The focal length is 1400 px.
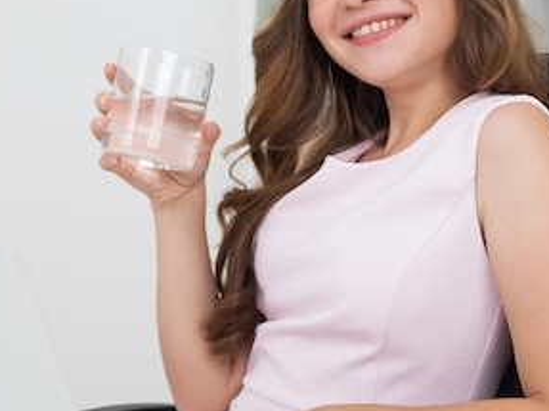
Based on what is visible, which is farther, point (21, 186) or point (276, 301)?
point (21, 186)

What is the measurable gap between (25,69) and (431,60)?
6.02 ft

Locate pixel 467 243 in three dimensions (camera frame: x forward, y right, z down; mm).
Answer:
(1402, 194, 39)

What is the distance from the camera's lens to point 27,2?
325 cm

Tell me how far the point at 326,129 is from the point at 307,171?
77 mm

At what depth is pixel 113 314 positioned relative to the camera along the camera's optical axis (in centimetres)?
317

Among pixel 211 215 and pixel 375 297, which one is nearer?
pixel 375 297

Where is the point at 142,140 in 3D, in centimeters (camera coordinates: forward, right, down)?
(130, -12, -6)

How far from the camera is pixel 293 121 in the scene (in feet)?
5.74

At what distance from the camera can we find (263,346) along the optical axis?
1542mm

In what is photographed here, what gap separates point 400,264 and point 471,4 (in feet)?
1.07

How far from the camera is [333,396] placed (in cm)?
145

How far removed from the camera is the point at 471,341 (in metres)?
1.42

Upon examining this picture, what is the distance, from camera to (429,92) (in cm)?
161

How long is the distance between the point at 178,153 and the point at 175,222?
0.32 meters

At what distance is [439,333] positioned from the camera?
1.42m

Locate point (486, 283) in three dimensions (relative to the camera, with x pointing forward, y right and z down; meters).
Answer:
(1.41, 0.22, 0.08)

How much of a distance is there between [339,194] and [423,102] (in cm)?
15

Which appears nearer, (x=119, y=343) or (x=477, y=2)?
(x=477, y=2)

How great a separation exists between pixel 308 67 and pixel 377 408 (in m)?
0.61

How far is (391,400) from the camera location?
56.6 inches
